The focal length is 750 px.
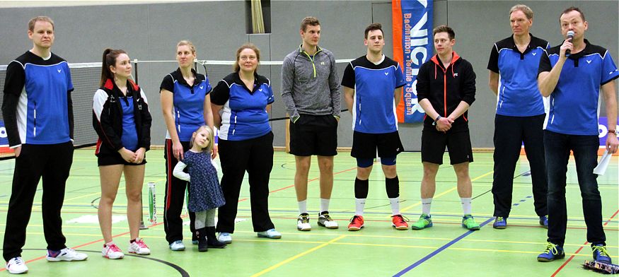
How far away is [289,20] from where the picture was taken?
17.1 m

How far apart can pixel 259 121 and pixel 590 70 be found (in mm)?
2823

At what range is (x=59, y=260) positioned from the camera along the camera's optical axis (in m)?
6.03

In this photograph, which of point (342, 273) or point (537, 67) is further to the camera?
point (537, 67)

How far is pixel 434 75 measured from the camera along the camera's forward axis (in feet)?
23.3

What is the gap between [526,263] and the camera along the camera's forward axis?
5621 millimetres

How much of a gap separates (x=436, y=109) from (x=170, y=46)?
12.0 m

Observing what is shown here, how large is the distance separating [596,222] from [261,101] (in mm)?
2966

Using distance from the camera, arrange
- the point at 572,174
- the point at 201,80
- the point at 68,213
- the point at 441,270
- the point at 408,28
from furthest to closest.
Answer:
1. the point at 408,28
2. the point at 572,174
3. the point at 68,213
4. the point at 201,80
5. the point at 441,270

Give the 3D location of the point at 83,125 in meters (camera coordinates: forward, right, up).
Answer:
(16.77, -5.07, 0.29)

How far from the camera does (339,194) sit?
10.0 m

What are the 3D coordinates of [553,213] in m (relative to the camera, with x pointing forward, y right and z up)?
(5.55, 1.81, -0.56)

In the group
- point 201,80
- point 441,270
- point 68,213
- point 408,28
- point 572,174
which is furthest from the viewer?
point 408,28

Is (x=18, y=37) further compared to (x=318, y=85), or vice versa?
(x=18, y=37)

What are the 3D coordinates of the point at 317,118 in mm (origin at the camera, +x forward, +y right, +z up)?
(7137, 74, 193)

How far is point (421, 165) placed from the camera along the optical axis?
13703 millimetres

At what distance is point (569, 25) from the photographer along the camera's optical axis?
17.1ft

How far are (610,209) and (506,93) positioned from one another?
2.19m

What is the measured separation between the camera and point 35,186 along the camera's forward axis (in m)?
5.71

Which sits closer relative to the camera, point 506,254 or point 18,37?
point 506,254

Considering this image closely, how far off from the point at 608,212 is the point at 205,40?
1172 cm

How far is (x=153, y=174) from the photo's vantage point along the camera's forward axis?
1305 cm

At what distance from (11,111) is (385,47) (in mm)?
11740
